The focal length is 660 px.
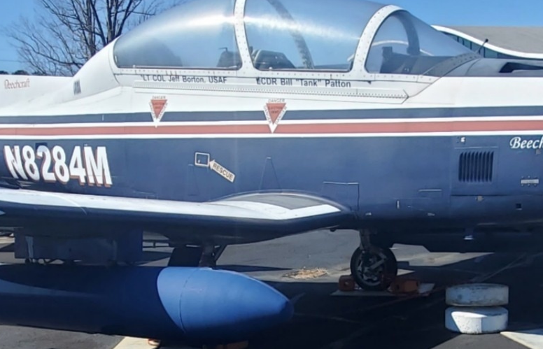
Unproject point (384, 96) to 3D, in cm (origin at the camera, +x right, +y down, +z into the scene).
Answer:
(87, -60, 494)

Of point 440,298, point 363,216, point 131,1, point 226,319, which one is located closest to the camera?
point 226,319

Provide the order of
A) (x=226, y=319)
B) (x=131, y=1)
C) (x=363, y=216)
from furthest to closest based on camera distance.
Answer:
(x=131, y=1), (x=363, y=216), (x=226, y=319)

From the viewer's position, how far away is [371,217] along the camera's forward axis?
502 centimetres

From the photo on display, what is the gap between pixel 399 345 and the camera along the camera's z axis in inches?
212

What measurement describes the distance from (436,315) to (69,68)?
30.4 m

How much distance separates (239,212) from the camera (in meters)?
4.55

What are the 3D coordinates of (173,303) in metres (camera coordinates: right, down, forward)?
(-0.57, 0.77, 4.17)

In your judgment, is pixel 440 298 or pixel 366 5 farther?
pixel 440 298

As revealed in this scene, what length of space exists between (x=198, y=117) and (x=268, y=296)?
2.01m

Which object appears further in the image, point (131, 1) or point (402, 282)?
point (131, 1)

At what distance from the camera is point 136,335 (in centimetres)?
436

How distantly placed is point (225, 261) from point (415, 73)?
5.75 metres

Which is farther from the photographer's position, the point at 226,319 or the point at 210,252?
the point at 210,252

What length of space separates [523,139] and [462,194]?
59cm

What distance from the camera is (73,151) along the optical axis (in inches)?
250

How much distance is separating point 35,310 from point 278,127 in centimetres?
211

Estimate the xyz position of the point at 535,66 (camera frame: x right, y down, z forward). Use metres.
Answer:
(2.11, -0.86, 4.98)

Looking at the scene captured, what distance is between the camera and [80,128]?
6.26 meters

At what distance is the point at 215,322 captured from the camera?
160 inches

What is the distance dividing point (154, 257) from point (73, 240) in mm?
2376

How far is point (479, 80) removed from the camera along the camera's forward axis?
4.74m

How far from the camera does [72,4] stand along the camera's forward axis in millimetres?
33052
